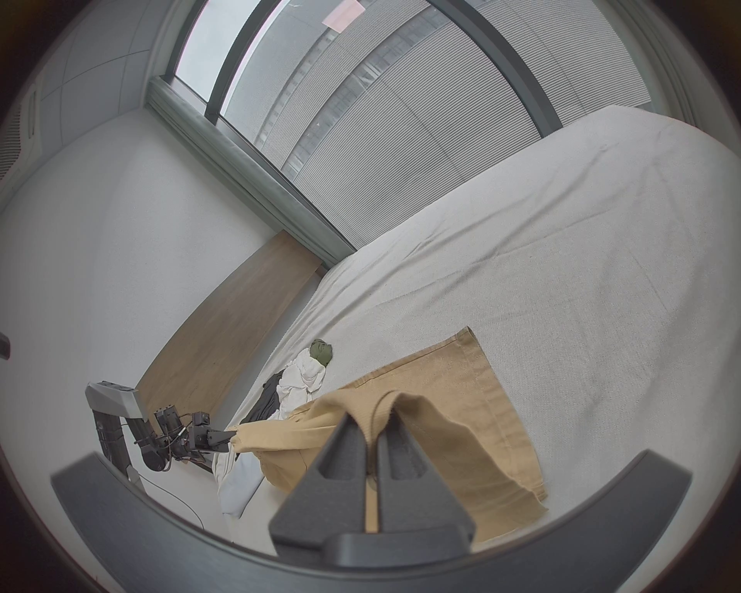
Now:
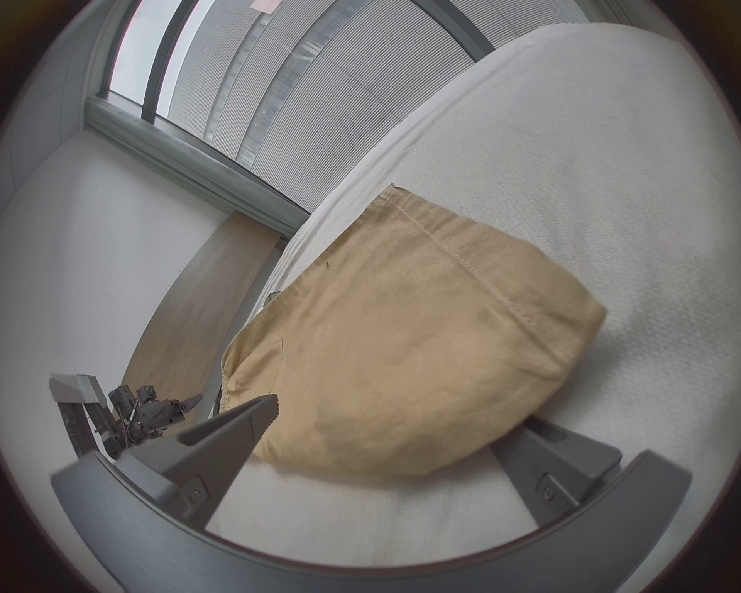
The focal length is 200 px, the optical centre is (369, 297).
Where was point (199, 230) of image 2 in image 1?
[246, 242]
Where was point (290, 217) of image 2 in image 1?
[334, 247]
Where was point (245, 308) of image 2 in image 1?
[278, 328]
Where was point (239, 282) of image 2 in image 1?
[276, 302]
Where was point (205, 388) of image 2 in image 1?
[226, 398]
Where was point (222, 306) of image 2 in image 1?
[257, 322]
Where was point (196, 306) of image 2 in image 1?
[232, 318]
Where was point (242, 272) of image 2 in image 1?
[280, 293]
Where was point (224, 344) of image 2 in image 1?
[252, 359]
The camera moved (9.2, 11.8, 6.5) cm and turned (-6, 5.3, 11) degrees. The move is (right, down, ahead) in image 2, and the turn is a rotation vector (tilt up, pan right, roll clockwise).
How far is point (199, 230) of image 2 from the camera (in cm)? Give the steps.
Match in image 1: (246, 242)
Lens distortion: too large to triangulate
Estimated depth ~ 103.4 cm
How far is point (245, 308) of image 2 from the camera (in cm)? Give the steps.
Match in image 1: (278, 328)
Lens distortion: too large to triangulate
Estimated depth ~ 103.5 cm
